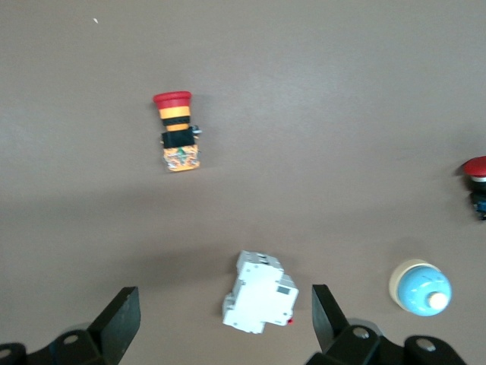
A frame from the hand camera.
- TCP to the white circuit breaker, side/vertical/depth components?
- right by 2.7 centimetres, down by 7.3 centimetres, forward by 13.8 centimetres
